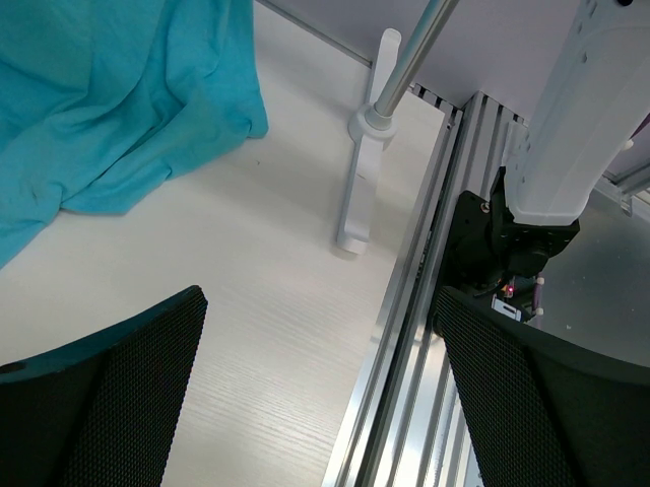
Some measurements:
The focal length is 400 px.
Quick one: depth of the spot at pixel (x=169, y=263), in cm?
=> 36.1 centimeters
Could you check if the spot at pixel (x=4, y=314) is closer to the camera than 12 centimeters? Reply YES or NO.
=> NO
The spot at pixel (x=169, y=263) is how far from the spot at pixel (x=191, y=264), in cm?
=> 2.0 centimeters
